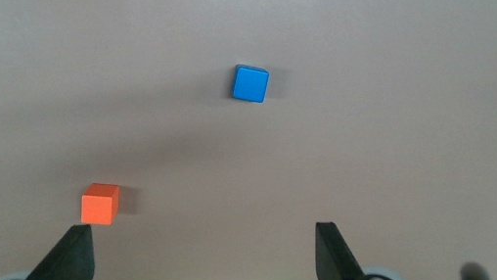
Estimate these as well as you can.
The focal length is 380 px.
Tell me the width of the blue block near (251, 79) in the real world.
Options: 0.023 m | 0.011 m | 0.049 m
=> 0.049 m
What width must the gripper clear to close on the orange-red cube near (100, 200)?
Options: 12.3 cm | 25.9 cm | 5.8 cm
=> 5.8 cm
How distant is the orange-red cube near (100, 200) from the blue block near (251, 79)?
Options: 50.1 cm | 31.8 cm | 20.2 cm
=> 31.8 cm
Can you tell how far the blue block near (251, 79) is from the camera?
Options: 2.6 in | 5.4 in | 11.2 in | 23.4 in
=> 23.4 in
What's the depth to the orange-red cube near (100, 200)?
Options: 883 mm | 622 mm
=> 622 mm
